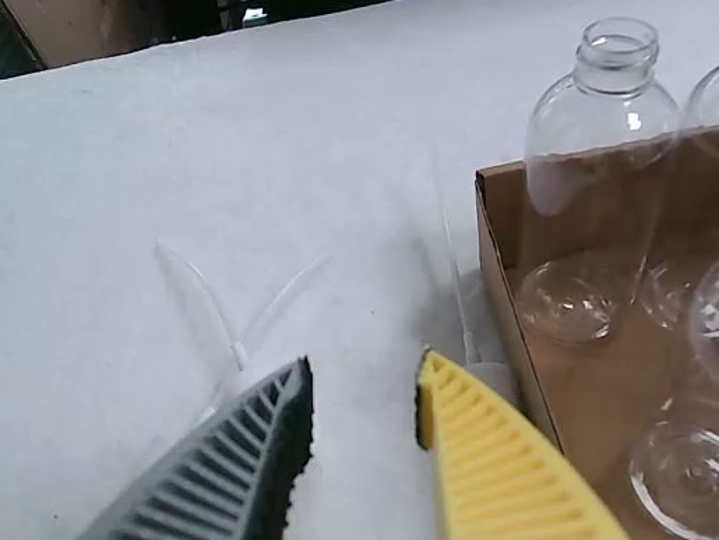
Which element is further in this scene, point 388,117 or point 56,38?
point 56,38

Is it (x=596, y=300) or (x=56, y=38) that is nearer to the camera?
(x=596, y=300)

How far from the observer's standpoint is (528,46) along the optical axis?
0.358 metres

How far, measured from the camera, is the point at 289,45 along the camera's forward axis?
40.0 cm

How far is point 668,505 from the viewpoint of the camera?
19.2cm

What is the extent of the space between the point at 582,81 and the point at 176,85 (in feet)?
0.955

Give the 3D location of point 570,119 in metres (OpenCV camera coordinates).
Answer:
(0.058, -0.041, 0.173)

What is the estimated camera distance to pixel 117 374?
0.257m

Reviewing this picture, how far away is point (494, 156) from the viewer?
0.305 metres

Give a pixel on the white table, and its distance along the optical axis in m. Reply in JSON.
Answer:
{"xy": [60, 191], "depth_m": 0.341}

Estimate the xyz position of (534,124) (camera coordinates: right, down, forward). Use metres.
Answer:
(0.051, -0.042, 0.184)

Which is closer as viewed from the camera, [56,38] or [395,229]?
[395,229]

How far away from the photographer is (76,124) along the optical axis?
381 mm

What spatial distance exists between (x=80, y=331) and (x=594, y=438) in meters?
0.212

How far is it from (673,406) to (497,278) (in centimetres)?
7.1

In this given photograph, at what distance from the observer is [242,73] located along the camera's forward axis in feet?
1.275

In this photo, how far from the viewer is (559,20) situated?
0.370 m

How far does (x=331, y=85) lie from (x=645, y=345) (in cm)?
22.5
